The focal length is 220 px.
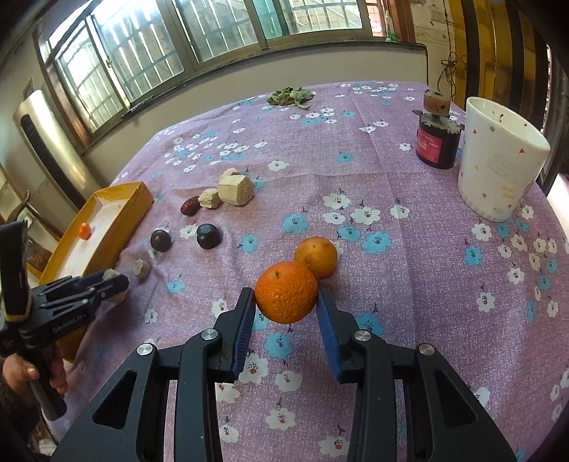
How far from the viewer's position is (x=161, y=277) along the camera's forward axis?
20.8 centimetres

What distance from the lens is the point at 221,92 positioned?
1040 mm

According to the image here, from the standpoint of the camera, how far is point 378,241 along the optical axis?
0.572ft

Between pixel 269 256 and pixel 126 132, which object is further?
pixel 126 132

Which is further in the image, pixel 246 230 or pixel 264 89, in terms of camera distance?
pixel 264 89

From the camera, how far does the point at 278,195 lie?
9.39 inches

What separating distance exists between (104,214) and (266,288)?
0.46 m

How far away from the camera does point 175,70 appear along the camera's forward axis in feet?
3.48

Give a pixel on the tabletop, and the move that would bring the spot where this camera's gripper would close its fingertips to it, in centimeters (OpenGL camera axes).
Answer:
(391, 199), offset (10.8, 7.5, -6.9)

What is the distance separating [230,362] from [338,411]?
95mm

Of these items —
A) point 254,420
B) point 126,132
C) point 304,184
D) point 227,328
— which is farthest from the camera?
point 126,132

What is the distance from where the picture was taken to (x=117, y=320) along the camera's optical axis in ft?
0.61

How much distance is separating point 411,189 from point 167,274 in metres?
0.28

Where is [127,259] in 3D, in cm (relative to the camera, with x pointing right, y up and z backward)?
(-21.4, -3.1, -24.6)

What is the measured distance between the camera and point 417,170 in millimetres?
214

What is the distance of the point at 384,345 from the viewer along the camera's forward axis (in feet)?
0.22

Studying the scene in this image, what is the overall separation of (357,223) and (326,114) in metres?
0.27

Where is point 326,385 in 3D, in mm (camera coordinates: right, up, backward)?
(29, -98, -117)
